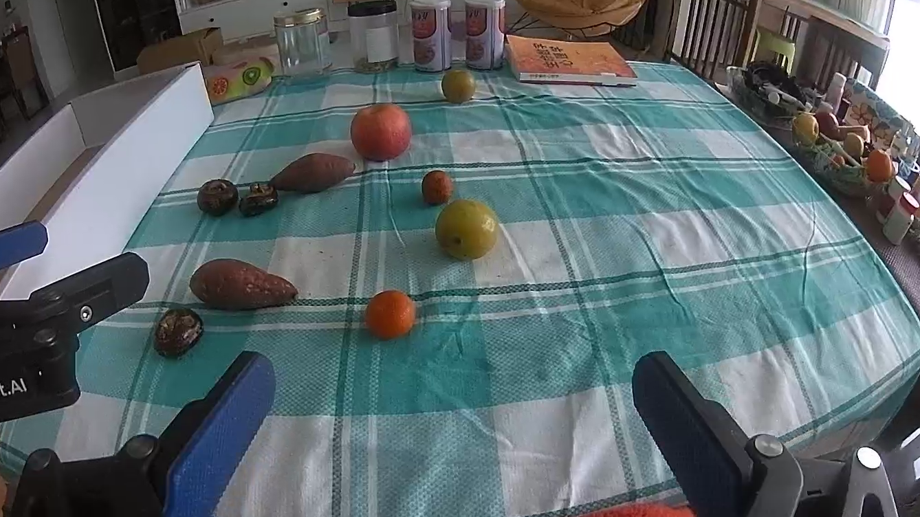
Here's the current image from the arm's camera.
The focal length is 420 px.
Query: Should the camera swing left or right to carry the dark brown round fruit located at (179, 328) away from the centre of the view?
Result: right
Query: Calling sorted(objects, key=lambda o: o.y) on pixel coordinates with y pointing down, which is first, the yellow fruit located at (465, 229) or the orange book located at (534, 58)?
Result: the orange book
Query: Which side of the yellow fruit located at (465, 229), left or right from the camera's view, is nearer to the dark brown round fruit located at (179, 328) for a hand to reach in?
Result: left
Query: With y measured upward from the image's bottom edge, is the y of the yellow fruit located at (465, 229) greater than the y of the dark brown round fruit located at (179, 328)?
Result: yes
